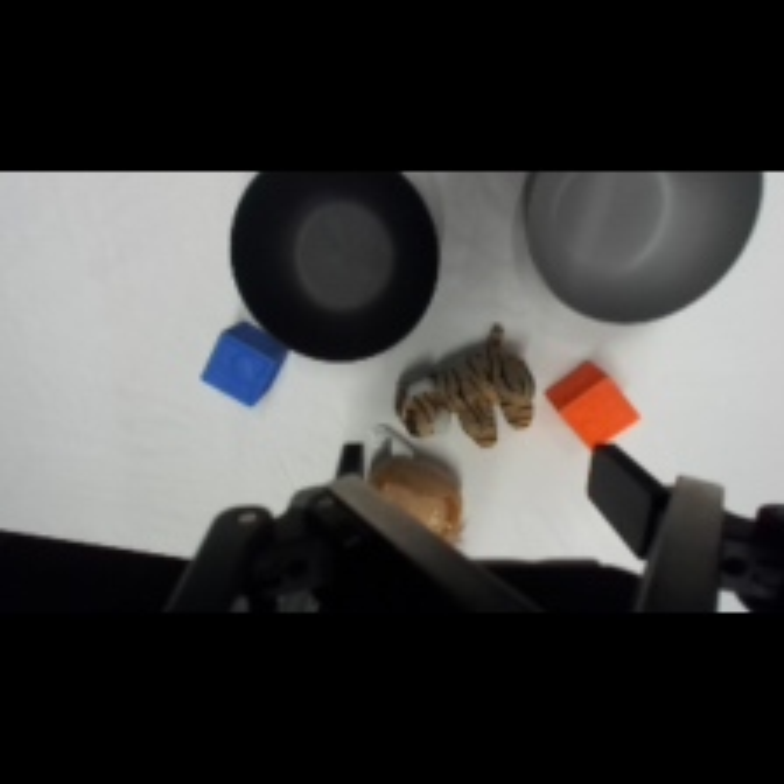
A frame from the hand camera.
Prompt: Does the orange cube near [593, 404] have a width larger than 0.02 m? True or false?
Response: true

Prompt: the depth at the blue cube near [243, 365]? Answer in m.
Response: 0.398 m

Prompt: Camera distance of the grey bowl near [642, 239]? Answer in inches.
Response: 15.4 in

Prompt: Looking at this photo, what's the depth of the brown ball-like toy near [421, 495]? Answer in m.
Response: 0.414 m

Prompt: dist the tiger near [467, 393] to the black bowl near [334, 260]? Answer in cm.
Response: 18.1 cm

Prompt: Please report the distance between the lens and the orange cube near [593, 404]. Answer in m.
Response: 0.401 m

